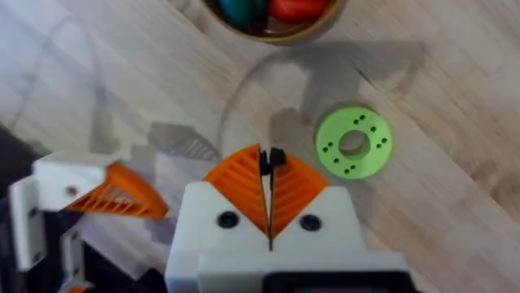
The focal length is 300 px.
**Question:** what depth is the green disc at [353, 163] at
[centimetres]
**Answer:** Its depth is about 36.0 cm.

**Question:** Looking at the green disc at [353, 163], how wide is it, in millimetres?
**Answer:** Just about 89 mm.

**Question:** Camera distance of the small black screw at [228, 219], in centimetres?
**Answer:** Somewhere near 14.1 cm.

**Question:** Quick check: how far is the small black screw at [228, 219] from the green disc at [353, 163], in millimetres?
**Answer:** Close to 252 mm.

